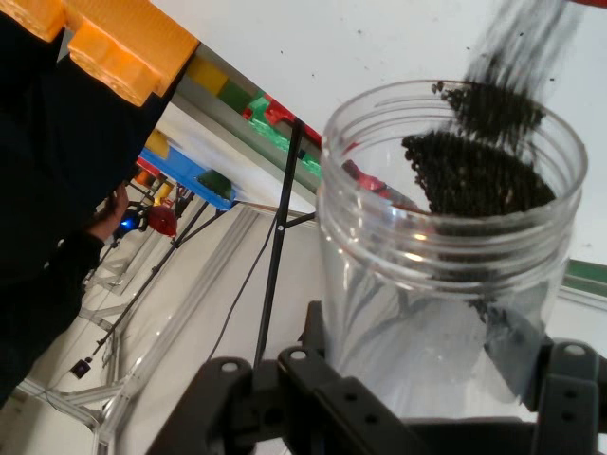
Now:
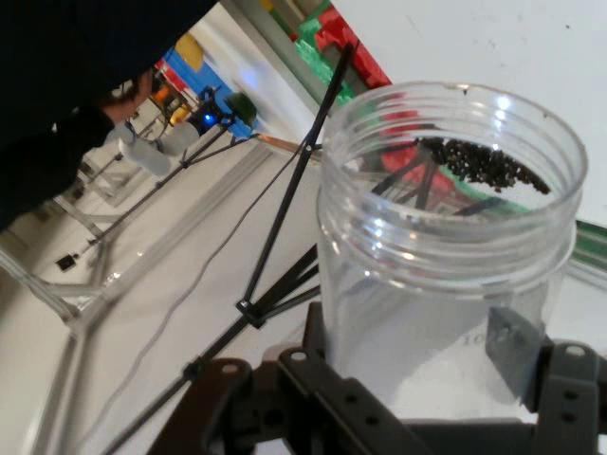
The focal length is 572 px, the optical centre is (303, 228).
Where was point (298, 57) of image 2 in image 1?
[255, 133]
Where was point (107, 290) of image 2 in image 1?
[126, 387]
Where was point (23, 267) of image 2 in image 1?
[39, 384]
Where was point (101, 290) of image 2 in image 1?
[120, 388]
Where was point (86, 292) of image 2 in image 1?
[106, 394]
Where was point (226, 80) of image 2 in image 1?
[195, 160]
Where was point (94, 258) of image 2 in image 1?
[108, 354]
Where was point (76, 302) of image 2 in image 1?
[98, 407]
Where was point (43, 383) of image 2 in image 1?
out of view
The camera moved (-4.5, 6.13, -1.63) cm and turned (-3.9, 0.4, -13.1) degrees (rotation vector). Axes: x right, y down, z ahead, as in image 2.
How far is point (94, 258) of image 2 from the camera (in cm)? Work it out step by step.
Match in image 1: (108, 354)
Lens distortion: small
Corrected for the turn = (108, 354) rotated by (3.9, -0.4, 13.1) degrees = (87, 267)
Parallax in y = 267 − 258 = 9 px, too small to triangulate
Depth ≈ 399.1 cm
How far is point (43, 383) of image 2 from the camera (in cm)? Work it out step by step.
Match in image 1: out of view, so can't triangulate
Depth ≈ 255.2 cm
